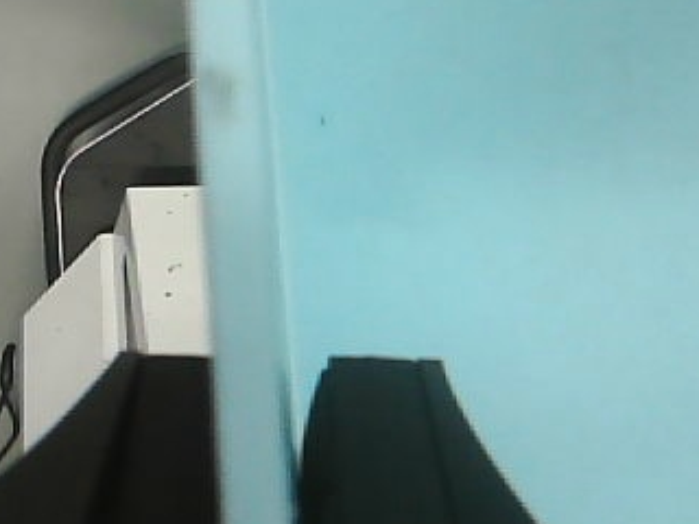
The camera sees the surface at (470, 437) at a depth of 10.3 cm.
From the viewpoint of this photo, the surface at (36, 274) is 106.8 cm away.
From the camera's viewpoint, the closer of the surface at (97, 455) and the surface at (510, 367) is the surface at (97, 455).
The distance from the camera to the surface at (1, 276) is 104.8 cm.
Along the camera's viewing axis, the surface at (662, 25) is 18.0 cm out.
